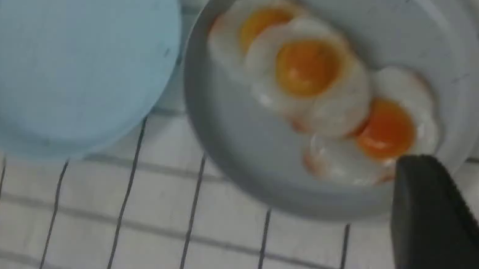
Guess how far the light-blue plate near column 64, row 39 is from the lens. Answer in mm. 415 millimetres
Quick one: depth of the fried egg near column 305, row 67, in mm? 342 millimetres
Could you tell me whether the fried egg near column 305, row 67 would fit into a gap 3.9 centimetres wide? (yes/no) no
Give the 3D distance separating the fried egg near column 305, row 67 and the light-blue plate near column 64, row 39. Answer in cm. 18.8 centimetres
